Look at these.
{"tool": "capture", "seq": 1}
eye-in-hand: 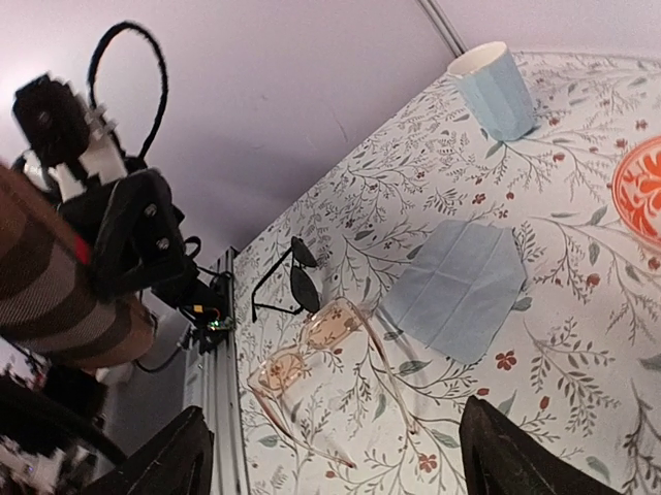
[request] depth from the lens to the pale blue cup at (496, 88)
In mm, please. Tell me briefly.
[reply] Maybe 334mm.
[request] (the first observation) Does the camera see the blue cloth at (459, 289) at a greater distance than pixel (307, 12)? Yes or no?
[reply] No
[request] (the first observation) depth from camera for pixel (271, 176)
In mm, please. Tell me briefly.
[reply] Maybe 774mm.
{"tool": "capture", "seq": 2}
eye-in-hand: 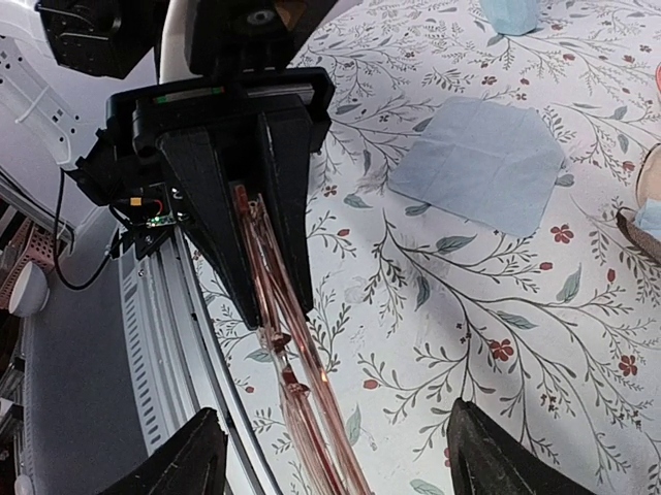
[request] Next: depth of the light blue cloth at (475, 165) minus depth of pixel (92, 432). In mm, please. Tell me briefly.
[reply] Approximately -44mm.
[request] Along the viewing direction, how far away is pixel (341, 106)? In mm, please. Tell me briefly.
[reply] It's 407mm away.
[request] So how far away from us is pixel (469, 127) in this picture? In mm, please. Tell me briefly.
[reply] Approximately 303mm.
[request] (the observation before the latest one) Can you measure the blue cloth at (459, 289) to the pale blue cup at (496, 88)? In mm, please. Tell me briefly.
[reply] Estimated: 225mm.
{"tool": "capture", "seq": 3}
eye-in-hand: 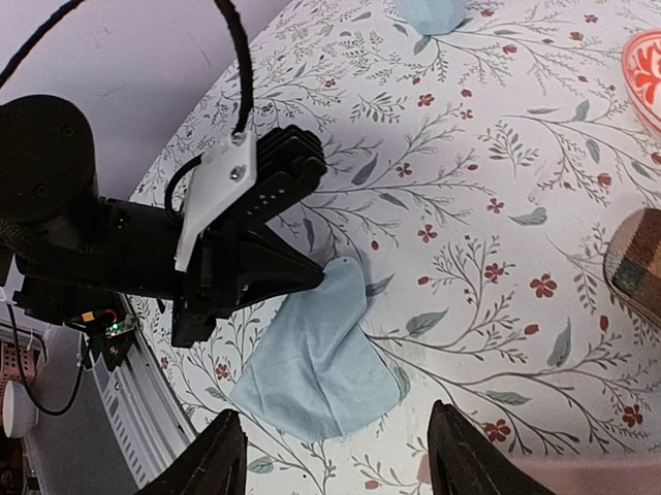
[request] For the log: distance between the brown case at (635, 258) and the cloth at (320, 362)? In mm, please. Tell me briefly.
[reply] My estimate is 222mm.
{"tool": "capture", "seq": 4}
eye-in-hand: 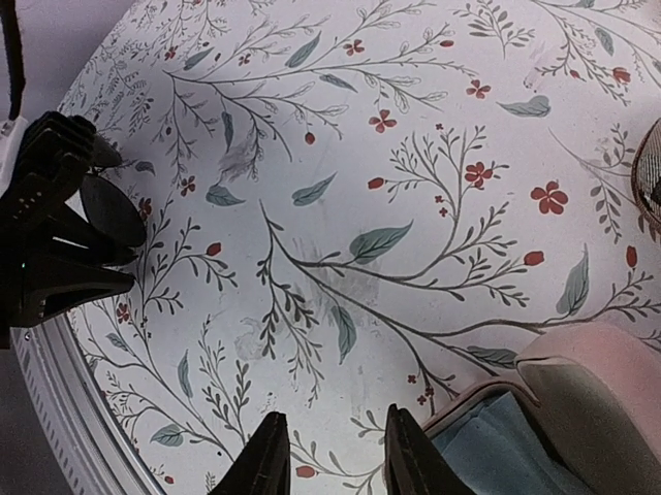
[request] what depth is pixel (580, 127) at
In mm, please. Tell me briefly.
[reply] I'd say 138mm.
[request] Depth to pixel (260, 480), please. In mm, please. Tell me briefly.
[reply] Roughly 64mm from the viewpoint.
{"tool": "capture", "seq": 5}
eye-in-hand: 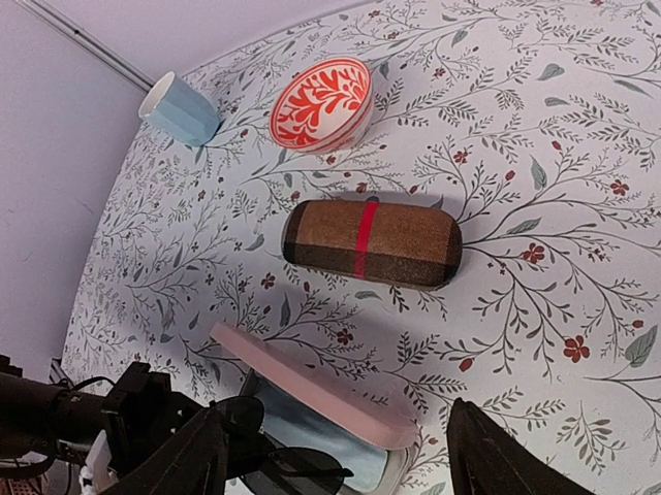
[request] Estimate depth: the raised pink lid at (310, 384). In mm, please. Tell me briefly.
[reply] It's roughly 193mm from the lens.
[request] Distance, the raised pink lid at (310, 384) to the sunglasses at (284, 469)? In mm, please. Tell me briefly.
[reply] My estimate is 70mm.
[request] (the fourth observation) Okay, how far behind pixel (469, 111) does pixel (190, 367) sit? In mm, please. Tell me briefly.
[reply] 27mm behind.
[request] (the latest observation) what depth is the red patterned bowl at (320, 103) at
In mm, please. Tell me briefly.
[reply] 366mm, roughly.
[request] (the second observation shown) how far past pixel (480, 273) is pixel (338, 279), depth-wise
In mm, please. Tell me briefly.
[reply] It's 51mm farther away.
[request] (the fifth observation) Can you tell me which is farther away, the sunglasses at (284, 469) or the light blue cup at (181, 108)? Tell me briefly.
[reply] That's the light blue cup.
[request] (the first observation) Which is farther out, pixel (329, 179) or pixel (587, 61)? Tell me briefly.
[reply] Pixel (329, 179) lies farther out.
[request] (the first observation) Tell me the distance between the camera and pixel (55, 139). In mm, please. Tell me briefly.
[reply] It's roughly 153mm from the lens.
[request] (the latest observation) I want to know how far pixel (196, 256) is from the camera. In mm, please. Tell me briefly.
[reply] Roughly 424mm.
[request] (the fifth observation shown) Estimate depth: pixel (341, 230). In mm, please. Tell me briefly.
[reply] Depth: 273mm.
